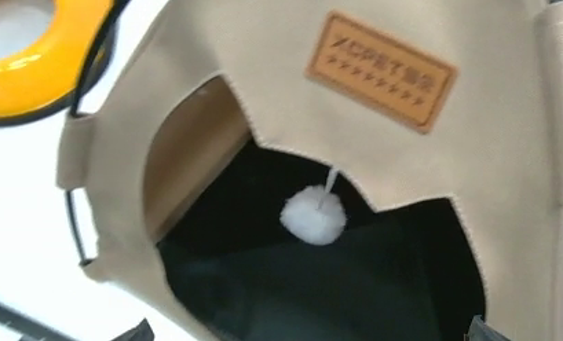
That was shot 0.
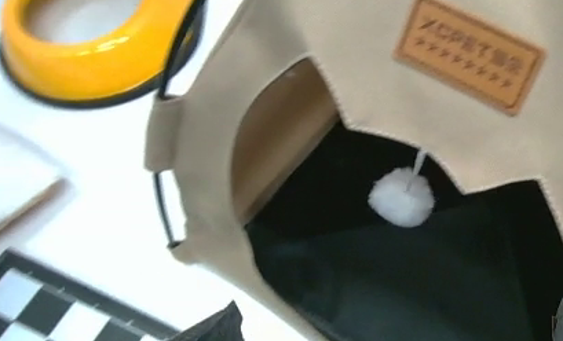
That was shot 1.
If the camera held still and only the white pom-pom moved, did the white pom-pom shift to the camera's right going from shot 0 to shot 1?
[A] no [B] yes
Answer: B
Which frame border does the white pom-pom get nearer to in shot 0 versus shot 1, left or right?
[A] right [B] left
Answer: B
